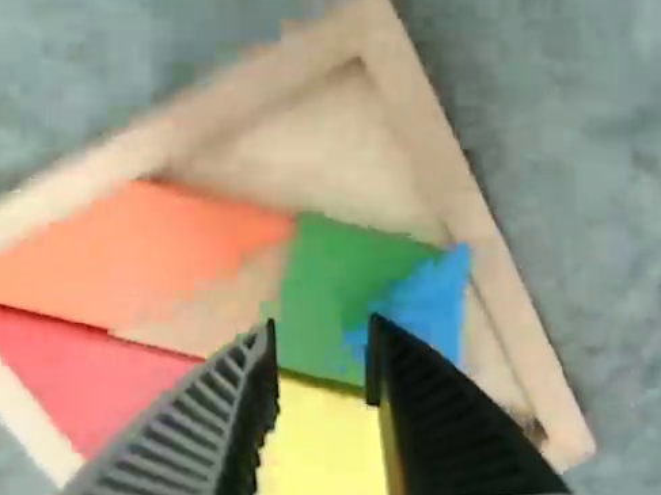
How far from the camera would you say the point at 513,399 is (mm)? 150
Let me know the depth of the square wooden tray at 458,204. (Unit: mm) 131
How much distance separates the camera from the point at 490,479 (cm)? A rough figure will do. 8
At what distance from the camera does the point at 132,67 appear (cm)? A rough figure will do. 13
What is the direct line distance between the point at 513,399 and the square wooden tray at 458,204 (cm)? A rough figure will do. 5
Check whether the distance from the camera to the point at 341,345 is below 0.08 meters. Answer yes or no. no
